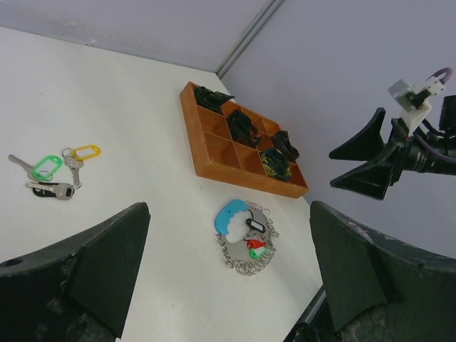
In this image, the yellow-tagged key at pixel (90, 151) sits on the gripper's left.
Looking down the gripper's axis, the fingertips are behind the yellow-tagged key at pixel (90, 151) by 22.7 cm.
